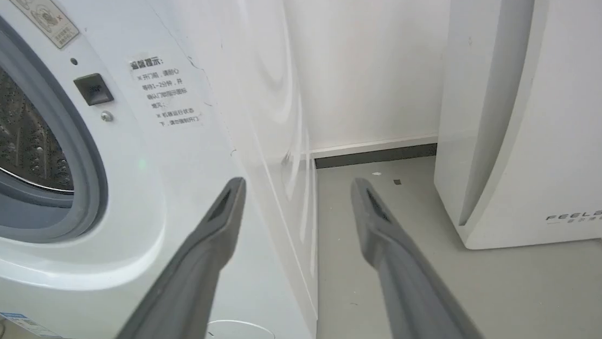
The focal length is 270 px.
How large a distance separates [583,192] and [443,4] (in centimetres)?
44.0

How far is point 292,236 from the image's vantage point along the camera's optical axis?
35.2 centimetres

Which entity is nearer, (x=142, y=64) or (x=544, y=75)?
(x=142, y=64)

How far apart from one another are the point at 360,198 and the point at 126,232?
0.316m

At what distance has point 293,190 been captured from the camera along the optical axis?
40.2 cm

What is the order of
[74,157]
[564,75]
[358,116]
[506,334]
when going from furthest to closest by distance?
[358,116], [506,334], [564,75], [74,157]

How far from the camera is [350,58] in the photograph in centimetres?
64.3

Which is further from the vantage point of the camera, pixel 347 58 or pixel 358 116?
pixel 358 116

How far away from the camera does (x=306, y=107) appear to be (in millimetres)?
722

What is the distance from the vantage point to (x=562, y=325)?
0.420 metres

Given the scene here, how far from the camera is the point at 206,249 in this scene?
0.074 m

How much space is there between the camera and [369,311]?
1.632 ft

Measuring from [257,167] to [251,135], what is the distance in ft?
0.101

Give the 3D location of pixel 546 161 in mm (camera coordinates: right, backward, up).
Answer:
(351, -379, 12)

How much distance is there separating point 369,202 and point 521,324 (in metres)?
0.540

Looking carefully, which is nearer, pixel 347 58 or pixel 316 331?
pixel 316 331

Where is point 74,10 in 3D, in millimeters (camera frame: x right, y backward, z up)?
(-132, -146, 93)

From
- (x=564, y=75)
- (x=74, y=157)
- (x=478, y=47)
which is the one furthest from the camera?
(x=478, y=47)

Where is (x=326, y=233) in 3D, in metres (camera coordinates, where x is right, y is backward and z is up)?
(0.061, -0.650, -0.155)

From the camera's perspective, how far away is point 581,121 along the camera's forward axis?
0.335m

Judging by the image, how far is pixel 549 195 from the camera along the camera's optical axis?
1.394ft

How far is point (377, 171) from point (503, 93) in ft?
1.447

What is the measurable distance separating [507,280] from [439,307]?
1.918 ft
